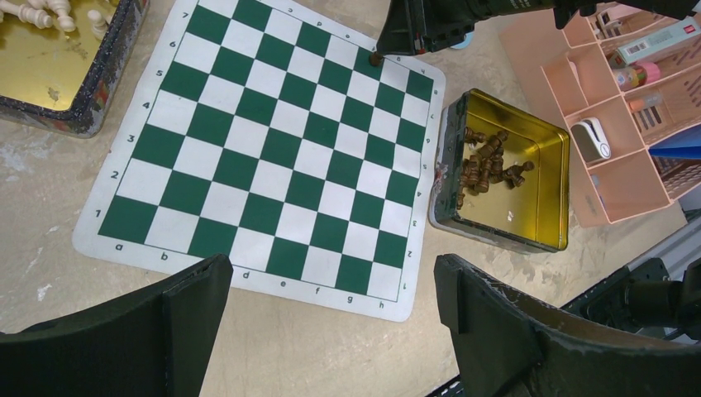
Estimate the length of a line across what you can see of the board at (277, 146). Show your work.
Real span: about 33.6 cm
Opposite edges: (126, 115), (433, 180)
Span in pixels = sqrt((433 - 126)^2 + (180 - 115)^2) = 314 px
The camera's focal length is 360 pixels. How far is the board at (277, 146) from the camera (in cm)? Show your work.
Distance from the camera = focal length * real span / span in pixels = 360 * 33.6 / 314 = 38.5 cm
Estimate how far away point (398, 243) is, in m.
0.410
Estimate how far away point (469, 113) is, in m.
0.477
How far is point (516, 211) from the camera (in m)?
0.482
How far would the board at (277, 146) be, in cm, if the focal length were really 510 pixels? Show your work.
Distance from the camera = focal length * real span / span in pixels = 510 * 33.6 / 314 = 54.6 cm
